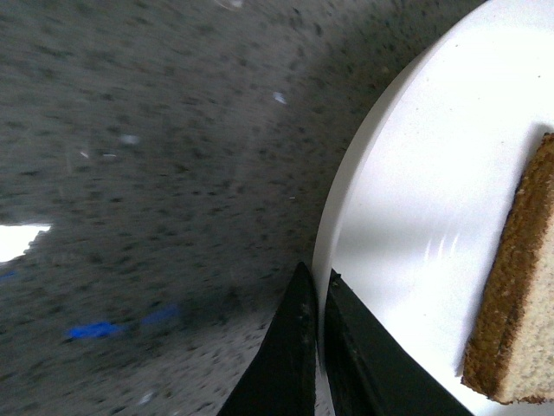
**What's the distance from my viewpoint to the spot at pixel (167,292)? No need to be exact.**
101 mm

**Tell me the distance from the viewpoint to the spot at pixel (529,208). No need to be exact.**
137 mm

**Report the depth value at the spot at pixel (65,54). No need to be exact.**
79 mm

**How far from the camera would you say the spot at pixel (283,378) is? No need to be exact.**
61 mm

